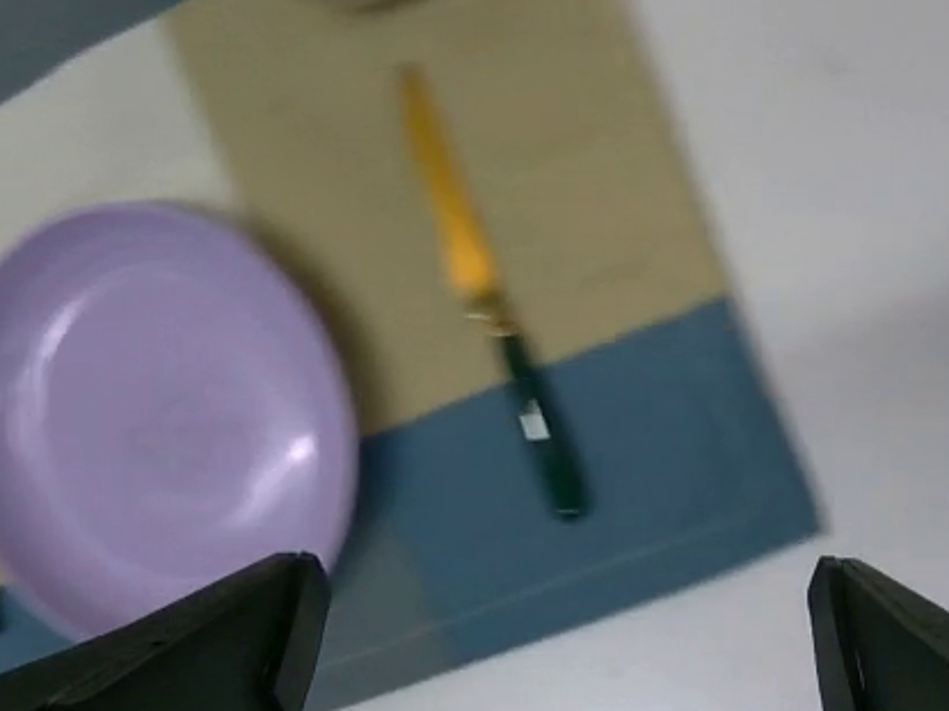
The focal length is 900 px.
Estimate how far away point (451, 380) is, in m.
0.380
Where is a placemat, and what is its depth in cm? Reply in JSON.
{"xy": [42, 69], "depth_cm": 39.0}
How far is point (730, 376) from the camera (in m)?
0.357
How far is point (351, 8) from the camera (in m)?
0.353
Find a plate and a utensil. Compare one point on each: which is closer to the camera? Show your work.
Plate: pixel (154, 435), depth ≈ 40.7 cm
Utensil: pixel (465, 243), depth ≈ 36.9 cm
Comparison: 36.9 < 40.7
Answer: utensil
